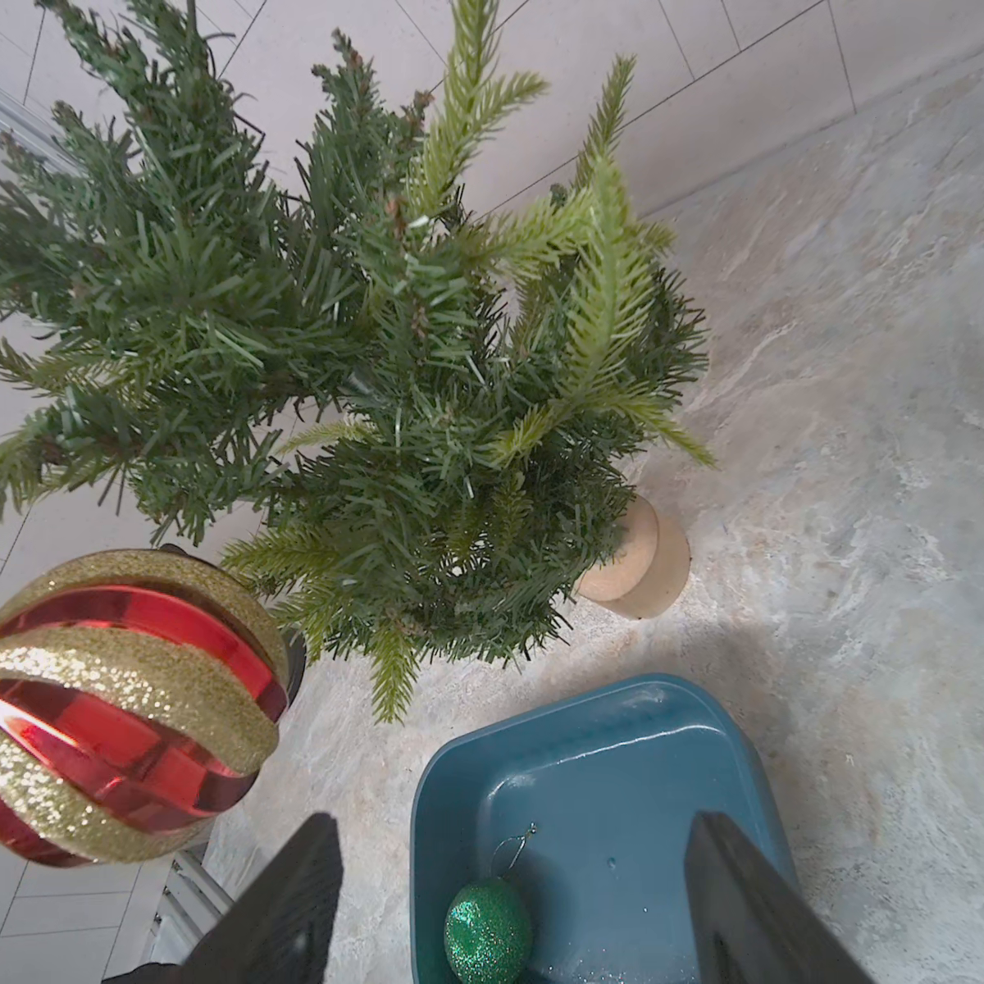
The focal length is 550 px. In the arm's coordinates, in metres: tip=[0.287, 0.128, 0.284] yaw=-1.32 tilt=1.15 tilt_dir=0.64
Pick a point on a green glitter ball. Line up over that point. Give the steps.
Green glitter ball: pixel (489, 937)
Where the gripper would land: (873, 865)
Error right in the picture ≈ -0.218 m
Error up in the picture ≈ -0.037 m
Picture right, in the arm's axes = (cos(yaw), sin(yaw)) = (cos(-1.32), sin(-1.32)) = (0.248, -0.969)
Picture up, in the arm's axes = (-sin(yaw), cos(yaw)) = (0.969, 0.248)
Move = error right × picture right + error up × picture up = -0.218 × (0.248, -0.969) + (-0.037) × (0.969, 0.248) = (-0.090, 0.202) m
Goal = tip + move = (0.287, 0.128) + (-0.090, 0.202) = (0.197, 0.330) m
Length of the move = √((-0.090)² + 0.202²) = 0.221 m
Lined up to begin with (within 0.02 m)? 0.221 ≥ 0.02, so no
